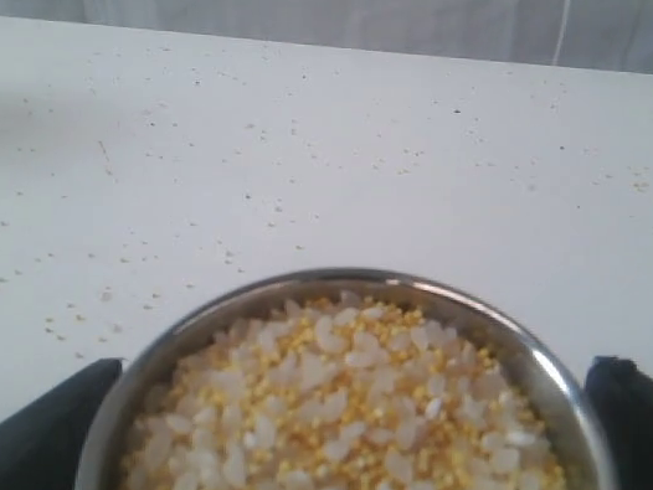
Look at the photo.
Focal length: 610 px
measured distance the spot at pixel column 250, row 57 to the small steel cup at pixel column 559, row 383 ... 349 mm
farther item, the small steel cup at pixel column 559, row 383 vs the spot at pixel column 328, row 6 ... the spot at pixel column 328, row 6
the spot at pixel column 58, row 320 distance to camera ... 203 mm
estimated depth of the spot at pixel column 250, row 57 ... 396 mm
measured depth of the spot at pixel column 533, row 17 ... 449 mm
